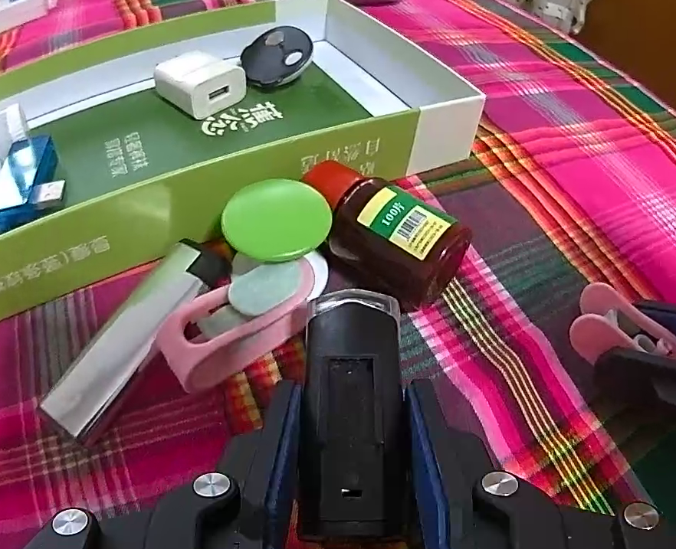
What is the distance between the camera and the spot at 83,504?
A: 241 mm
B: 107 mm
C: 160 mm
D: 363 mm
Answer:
B
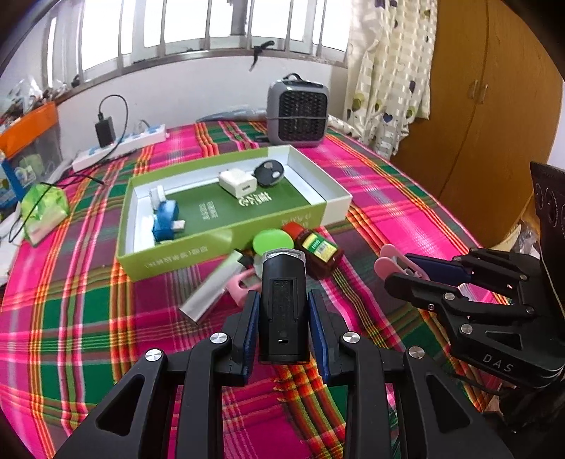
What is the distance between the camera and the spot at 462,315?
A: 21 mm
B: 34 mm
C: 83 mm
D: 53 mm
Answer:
C
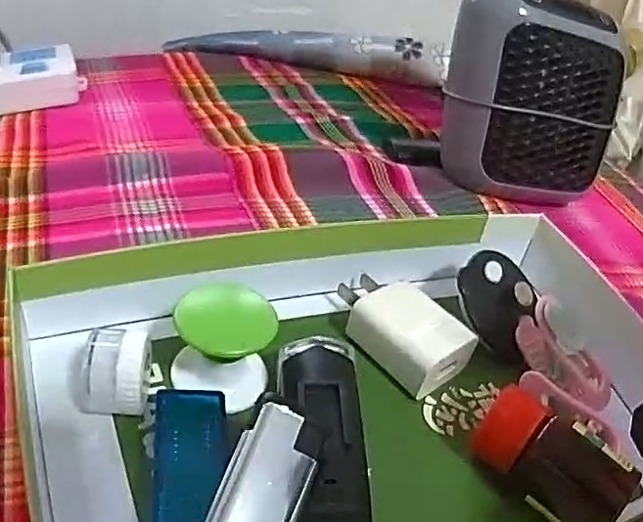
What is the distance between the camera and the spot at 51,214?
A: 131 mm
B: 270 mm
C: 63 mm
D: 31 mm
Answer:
B
